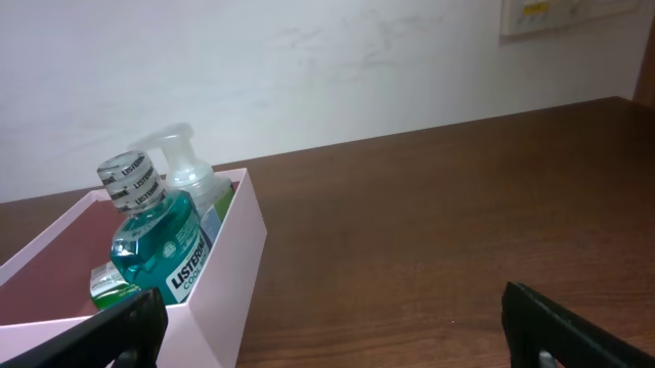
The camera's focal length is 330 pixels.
1. how far away is the surface at (x=637, y=329) from the camera in this shot
9.6in
2. Not the pixel distance, the real one: how far is the surface at (x=19, y=263) from the surface at (x=426, y=45)?
23.5in
3. Calculate the distance from the white wall @ (x=306, y=61) to the surface at (x=20, y=116).
20.2in
4. Locate the mouthwash bottle with one point.
(x=154, y=240)
5. Does this frame include the container?
yes
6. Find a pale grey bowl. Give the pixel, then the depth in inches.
I don't see the pale grey bowl anywhere in the frame.
